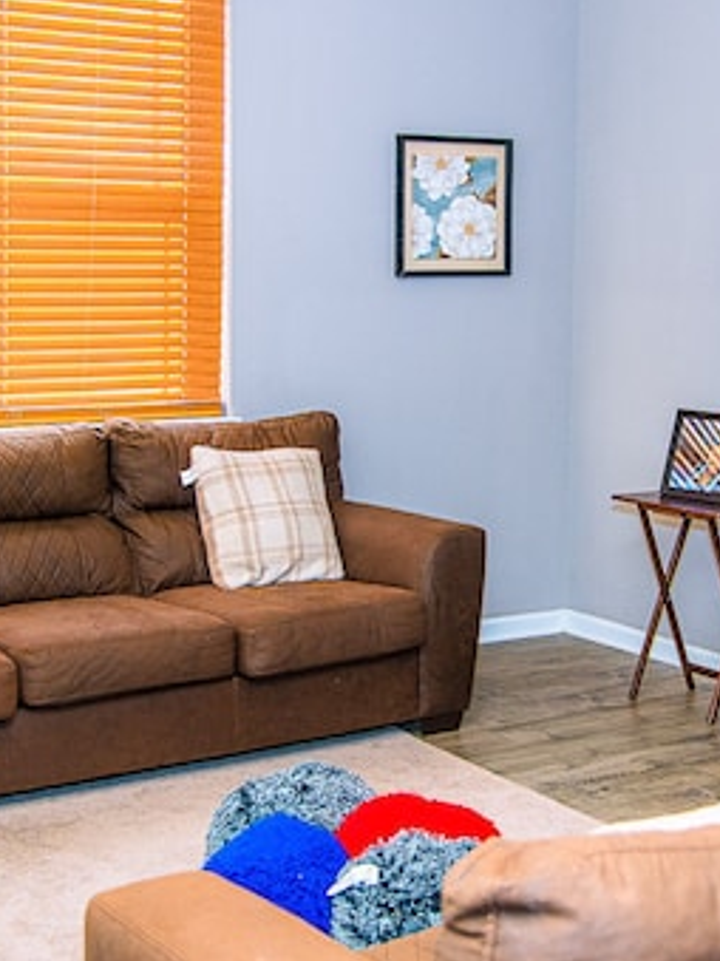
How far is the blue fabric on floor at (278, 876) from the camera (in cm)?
261.1
